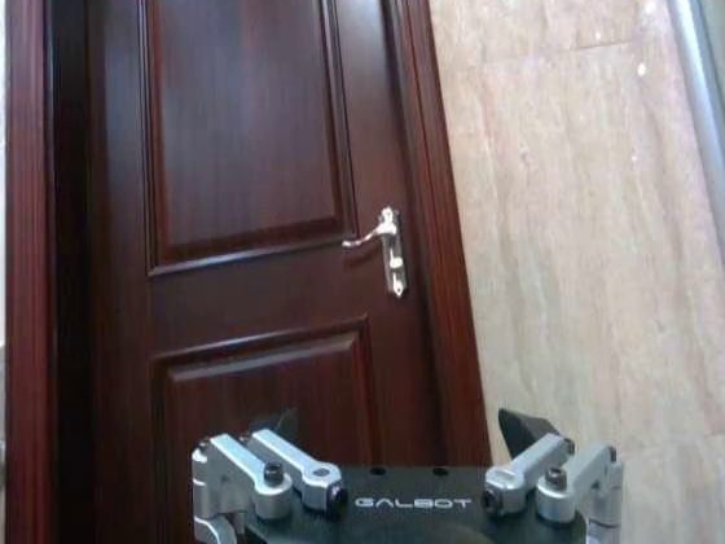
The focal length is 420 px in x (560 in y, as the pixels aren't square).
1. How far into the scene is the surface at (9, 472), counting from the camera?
71.1 centimeters.
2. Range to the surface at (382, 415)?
82.4 centimeters.
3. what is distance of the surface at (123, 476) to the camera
82.0 centimeters.
